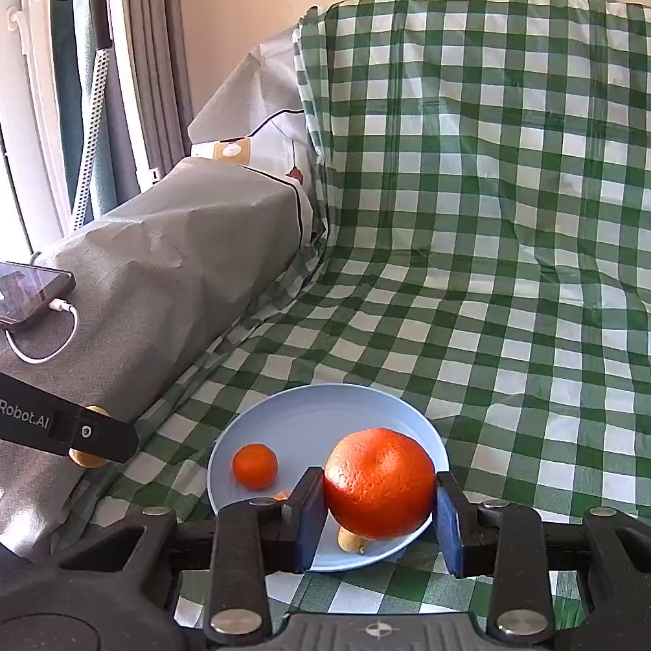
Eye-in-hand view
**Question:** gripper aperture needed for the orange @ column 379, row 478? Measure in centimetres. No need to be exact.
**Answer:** 3

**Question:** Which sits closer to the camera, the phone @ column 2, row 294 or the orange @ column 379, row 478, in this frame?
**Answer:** orange

